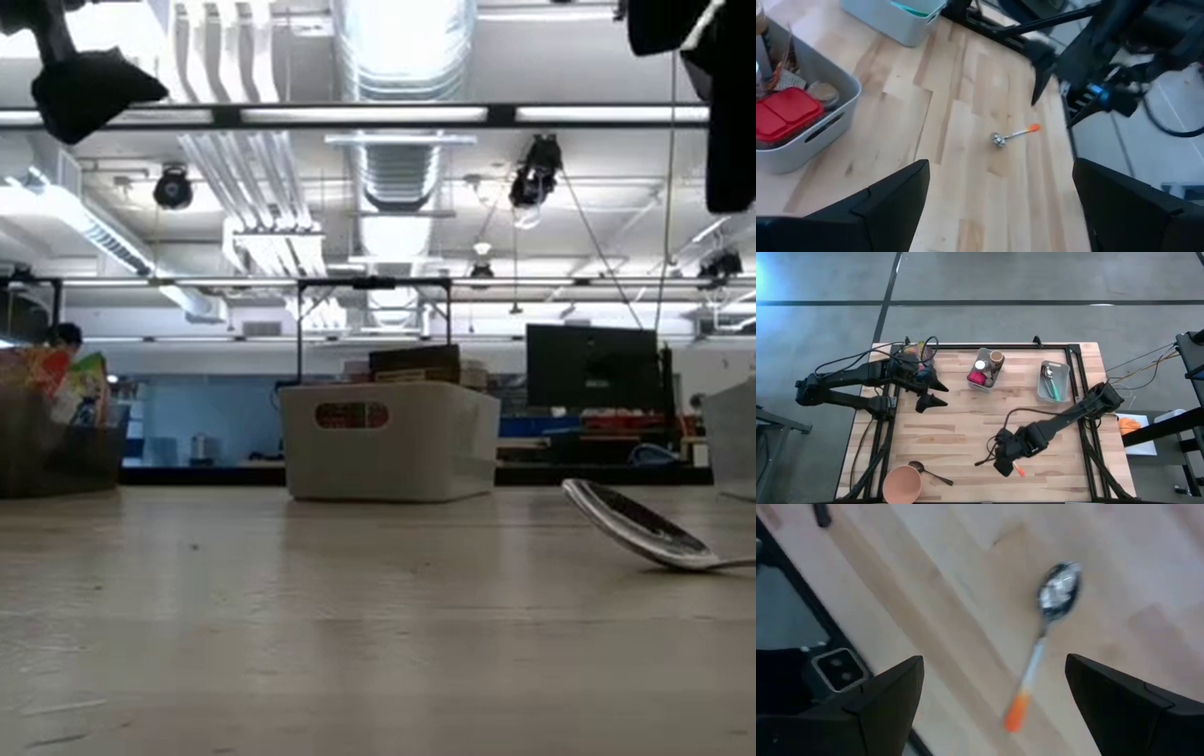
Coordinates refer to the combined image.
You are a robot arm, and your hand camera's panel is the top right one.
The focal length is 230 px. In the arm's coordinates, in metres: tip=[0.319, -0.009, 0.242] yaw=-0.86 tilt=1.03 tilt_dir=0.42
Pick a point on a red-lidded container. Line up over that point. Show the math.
Red-lidded container: pixel (787, 115)
Going straight down, the gripper lands at: (905, 243)
Error right in the image ≈ -0.158 m
Error up in the image ≈ 0.100 m
Image right, in the arm's axes = (cos(yaw), sin(yaw)) = (cos(-0.86), sin(-0.86)) = (0.652, -0.758)
Image up, in the arm's axes = (-sin(yaw), cos(yaw)) = (0.758, 0.652)
Move = error right × image right + error up × image up = -0.158 × (0.652, -0.758) + 0.100 × (0.758, 0.652) = (-0.027, 0.185) m
Goal = tip + move = (0.319, -0.009) + (-0.027, 0.185) = (0.292, 0.176) m
Length of the move = √((-0.027)² + 0.185²) = 0.187 m
Lined up to begin with (within 0.02 m)? 0.187 ≥ 0.02, so no
